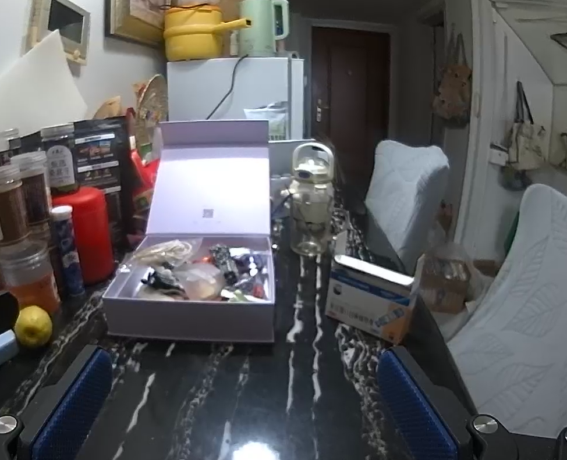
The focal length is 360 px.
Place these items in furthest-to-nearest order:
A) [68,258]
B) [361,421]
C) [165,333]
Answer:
1. [68,258]
2. [165,333]
3. [361,421]

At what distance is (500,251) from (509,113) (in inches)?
35.81

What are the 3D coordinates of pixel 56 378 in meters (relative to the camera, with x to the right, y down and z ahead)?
(-0.262, 0.174, 0.330)

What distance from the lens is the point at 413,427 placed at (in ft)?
0.310

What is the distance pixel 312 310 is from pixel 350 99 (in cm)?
383.2

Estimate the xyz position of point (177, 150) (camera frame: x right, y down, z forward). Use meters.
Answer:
(-0.218, -0.168, 0.715)

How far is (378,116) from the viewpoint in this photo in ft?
12.937

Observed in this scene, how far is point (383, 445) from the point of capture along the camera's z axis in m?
0.291

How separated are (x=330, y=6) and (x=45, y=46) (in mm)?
3266

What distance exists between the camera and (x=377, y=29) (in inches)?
141.30

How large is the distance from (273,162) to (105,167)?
0.455 metres

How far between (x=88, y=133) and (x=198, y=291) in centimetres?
37.5

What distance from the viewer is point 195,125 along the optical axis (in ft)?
2.295

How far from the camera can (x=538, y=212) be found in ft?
1.899

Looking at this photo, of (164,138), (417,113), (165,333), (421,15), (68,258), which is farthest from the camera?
(417,113)

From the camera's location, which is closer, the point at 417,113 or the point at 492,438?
the point at 492,438

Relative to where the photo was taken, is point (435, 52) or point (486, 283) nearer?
point (486, 283)

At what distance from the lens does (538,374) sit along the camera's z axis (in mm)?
448

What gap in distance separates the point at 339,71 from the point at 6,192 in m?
4.003

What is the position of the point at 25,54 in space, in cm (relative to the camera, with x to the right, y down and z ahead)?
(-51.3, -37.2, 52.8)

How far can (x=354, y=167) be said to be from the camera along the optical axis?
13.636 feet

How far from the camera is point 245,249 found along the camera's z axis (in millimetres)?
634

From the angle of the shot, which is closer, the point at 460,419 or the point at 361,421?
the point at 460,419
